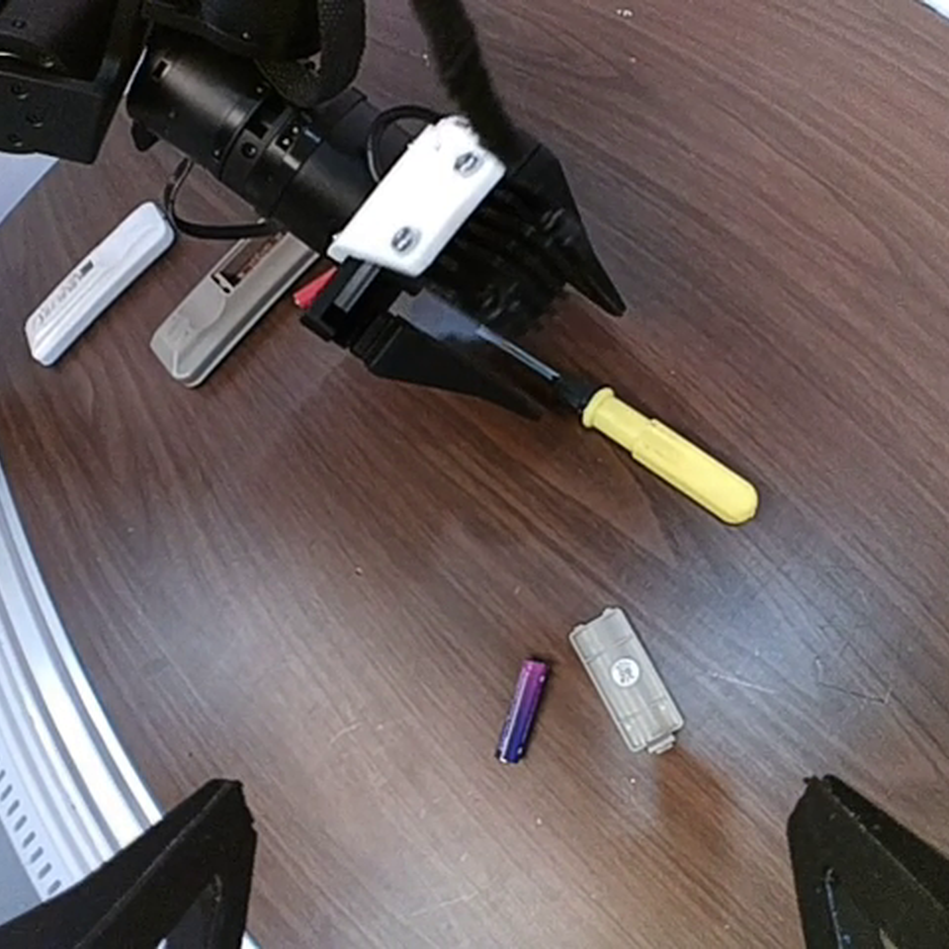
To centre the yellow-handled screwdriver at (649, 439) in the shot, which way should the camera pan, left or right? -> right
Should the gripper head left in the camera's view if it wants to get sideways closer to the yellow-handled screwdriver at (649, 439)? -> no
